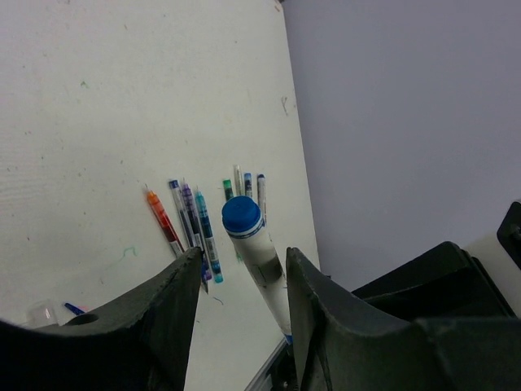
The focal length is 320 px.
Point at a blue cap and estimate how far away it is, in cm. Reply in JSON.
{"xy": [241, 212], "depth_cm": 12.2}
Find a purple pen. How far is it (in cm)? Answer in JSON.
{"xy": [187, 193], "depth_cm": 35.9}
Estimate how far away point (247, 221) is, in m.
0.121
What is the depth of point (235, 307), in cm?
43.1
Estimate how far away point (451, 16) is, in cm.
67.4
